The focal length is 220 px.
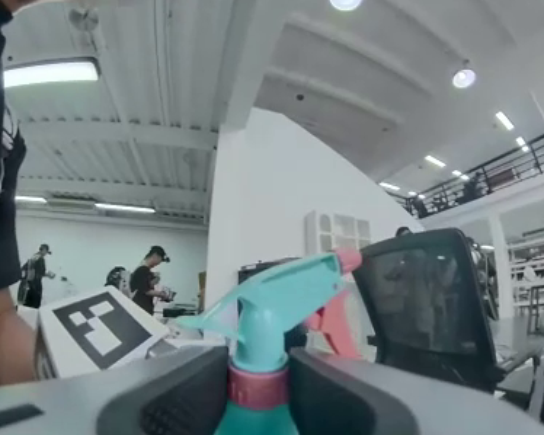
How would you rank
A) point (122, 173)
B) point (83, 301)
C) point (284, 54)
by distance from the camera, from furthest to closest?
point (284, 54) → point (122, 173) → point (83, 301)

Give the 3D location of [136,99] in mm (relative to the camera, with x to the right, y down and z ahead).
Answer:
(-1345, -1222, 1886)

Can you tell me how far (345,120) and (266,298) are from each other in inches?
238.91

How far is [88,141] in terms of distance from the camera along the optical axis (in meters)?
2.381

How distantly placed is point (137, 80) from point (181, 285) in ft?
12.100

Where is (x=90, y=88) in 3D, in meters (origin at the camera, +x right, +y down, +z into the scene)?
(-1.750, -1.332, 1.644)

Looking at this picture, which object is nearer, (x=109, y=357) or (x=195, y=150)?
(x=109, y=357)

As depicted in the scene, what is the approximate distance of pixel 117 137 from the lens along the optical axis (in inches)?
85.24

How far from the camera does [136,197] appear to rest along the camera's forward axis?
3.802 metres

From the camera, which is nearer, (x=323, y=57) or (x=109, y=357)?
(x=109, y=357)

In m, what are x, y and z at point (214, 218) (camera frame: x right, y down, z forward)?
(-0.466, 0.008, 1.753)

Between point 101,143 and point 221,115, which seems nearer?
point 221,115

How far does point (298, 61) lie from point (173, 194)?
3477 millimetres

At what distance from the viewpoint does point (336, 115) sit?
5.170m

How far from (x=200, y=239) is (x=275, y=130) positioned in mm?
2739

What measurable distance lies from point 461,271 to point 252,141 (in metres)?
2.938

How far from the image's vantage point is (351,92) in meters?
4.604

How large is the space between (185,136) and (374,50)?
12.946 feet

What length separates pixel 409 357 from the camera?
0.579m

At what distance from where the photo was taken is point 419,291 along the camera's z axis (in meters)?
0.517

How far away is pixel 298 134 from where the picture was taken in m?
3.390

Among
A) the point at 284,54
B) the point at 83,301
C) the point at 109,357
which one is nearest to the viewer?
the point at 109,357

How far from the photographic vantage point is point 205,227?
469.1 centimetres
